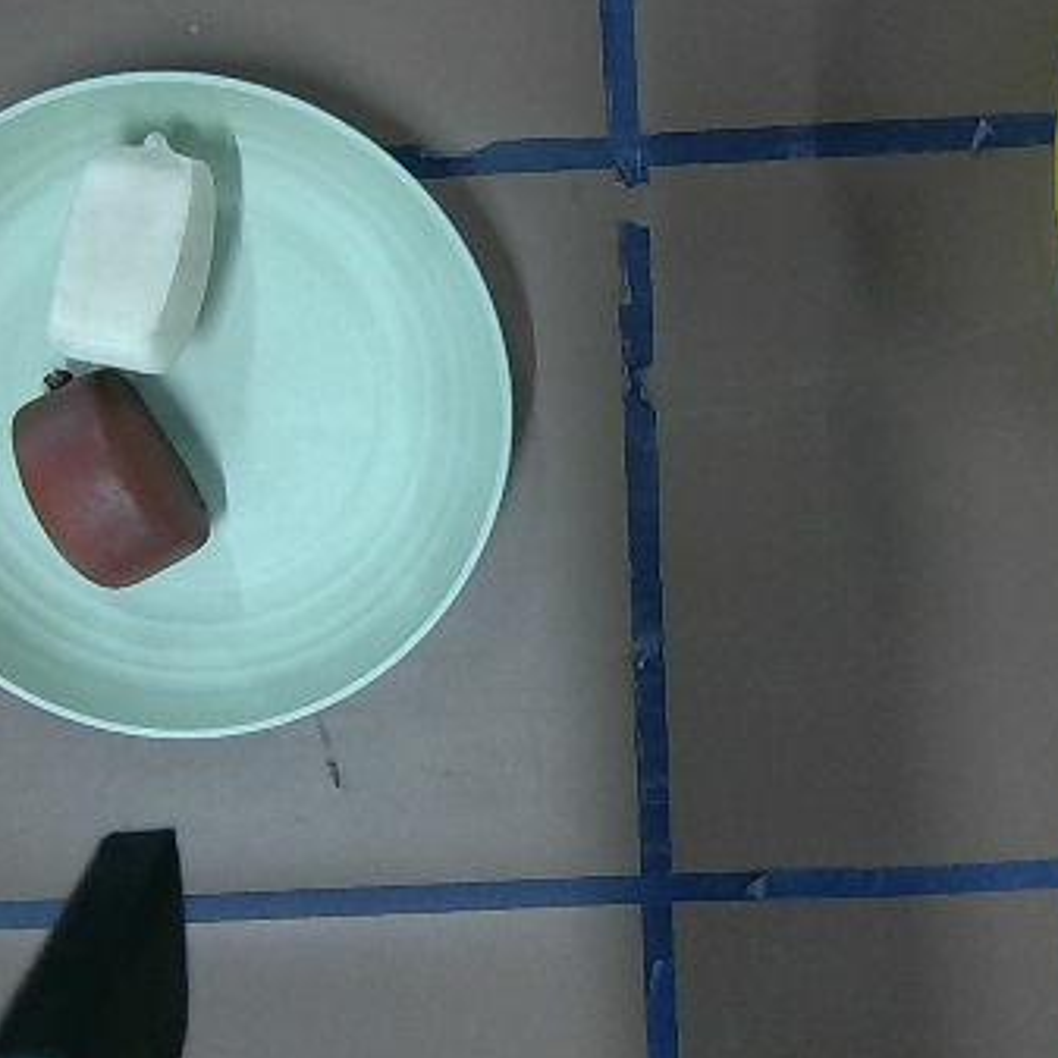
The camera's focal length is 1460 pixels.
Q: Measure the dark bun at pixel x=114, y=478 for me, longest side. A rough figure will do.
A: 6 centimeters end to end.
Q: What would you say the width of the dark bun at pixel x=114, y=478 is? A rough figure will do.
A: Somewhere near 4 centimeters.
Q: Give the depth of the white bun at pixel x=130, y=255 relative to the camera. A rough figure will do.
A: I'd estimate 41 centimeters.
